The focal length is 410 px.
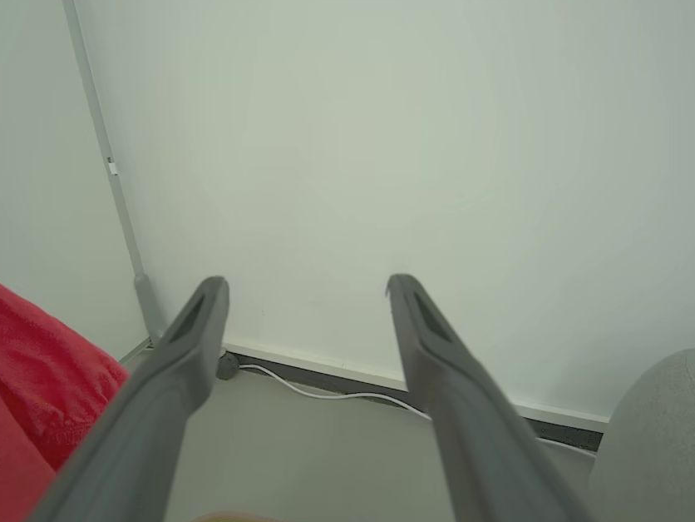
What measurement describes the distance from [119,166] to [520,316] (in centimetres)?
71.8

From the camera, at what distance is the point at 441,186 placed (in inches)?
22.39

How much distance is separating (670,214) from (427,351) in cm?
54.6

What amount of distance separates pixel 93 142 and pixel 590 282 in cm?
79.2

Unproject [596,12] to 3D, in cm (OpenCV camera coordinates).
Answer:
(25.5, -25.5, 44.2)

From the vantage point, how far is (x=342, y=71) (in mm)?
542

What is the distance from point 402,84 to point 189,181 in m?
0.387

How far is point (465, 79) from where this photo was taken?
0.506m

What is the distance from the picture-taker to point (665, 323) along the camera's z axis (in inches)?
21.87

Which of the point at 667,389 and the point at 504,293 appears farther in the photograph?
the point at 504,293

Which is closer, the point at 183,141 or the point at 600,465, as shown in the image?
the point at 600,465

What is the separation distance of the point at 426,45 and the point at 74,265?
640 millimetres

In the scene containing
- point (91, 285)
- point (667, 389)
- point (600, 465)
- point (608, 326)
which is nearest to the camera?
point (667, 389)

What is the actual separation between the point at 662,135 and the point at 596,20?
0.464 feet

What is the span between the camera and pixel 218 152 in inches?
25.54

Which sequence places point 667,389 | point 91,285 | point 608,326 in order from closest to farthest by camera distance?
1. point 667,389
2. point 608,326
3. point 91,285

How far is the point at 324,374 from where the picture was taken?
29.90 inches

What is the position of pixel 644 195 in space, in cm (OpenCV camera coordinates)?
(33.5, -7.5, 50.3)

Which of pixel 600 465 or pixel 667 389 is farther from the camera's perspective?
pixel 600 465

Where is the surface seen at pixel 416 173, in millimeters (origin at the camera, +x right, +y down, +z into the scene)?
(92, -118, 571)

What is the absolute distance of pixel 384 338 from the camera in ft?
2.292

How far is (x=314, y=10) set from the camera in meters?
0.519

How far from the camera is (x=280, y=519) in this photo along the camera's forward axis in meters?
0.551
